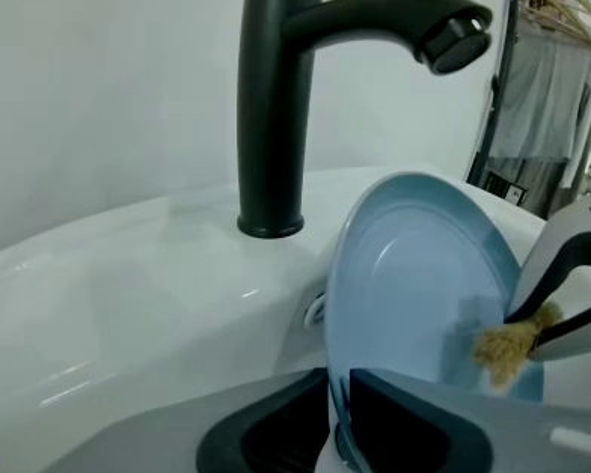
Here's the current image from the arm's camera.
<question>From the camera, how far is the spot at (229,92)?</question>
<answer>About 0.186 meters</answer>
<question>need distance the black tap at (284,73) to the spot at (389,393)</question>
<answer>About 0.143 meters</answer>
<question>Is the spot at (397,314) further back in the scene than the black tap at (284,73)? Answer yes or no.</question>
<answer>Yes</answer>
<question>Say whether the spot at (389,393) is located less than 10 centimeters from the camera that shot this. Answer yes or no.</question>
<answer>Yes</answer>
